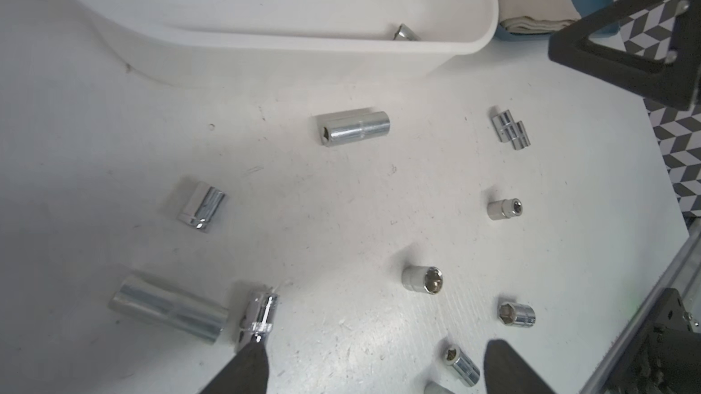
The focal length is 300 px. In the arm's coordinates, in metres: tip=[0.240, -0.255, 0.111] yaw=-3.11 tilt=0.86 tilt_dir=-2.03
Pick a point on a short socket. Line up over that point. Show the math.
Short socket: at (258, 316)
Going straight down, the gripper lands at: (279, 304)
Error right in the image ≈ -0.014 m
Error up in the image ≈ -0.003 m
Image right, in the arm's axes = (cos(yaw), sin(yaw)) = (cos(-3.11), sin(-3.11)) = (-1.000, -0.032)
Image up, in the arm's axes = (-sin(yaw), cos(yaw)) = (0.032, -1.000)
Move = error right · image right + error up · image up = -0.014 · (-1.000, -0.032) + (-0.003) · (0.032, -1.000) = (0.014, 0.003) m
New position = tip + move = (0.240, -0.255) + (0.014, 0.003) = (0.254, -0.252) m
Distance to move = √(0.014² + 0.003²) = 0.014 m
Lined up before moving (within 0.02 m)? 0.014 < 0.02, so yes
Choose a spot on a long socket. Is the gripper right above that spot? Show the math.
Long socket: at (168, 312)
Going straight down, the gripper lands at: (279, 304)
Error right in the image ≈ -0.054 m
Error up in the image ≈ 0.003 m
Image right, in the arm's axes = (cos(yaw), sin(yaw)) = (cos(-3.11), sin(-3.11)) = (-1.000, -0.032)
Image up, in the arm's axes = (-sin(yaw), cos(yaw)) = (0.032, -1.000)
Move = error right · image right + error up · image up = -0.054 · (-1.000, -0.032) + 0.003 · (0.032, -1.000) = (0.054, -0.001) m
New position = tip + move = (0.240, -0.255) + (0.054, -0.001) = (0.294, -0.256) m
Distance to move = √(0.054² + (-0.001)²) = 0.054 m
Lined up (within 0.02 m)? 0.054 ≥ 0.02, so no
